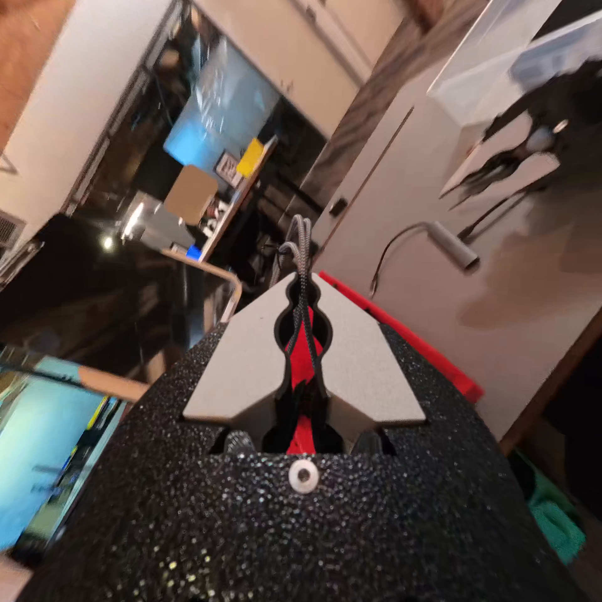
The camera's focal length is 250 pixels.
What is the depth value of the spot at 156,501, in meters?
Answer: 0.046 meters
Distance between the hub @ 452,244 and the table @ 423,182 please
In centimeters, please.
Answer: 21.1 centimeters
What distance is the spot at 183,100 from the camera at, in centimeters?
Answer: 330.7 centimeters
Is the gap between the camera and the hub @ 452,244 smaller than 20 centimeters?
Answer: no
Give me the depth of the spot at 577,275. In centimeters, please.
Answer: 25.5 centimeters
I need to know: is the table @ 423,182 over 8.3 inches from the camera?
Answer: yes
